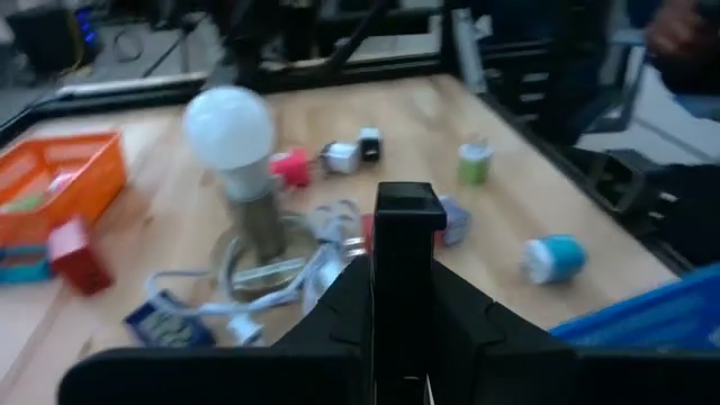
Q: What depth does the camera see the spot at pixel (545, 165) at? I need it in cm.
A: 41 cm
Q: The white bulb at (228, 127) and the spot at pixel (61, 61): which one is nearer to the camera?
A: the white bulb at (228, 127)
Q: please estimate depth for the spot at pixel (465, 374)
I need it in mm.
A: 65 mm
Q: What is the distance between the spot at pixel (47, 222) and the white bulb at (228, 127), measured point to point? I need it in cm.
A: 23 cm
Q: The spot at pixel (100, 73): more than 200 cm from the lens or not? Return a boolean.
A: true
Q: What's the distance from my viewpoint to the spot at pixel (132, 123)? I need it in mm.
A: 604 mm
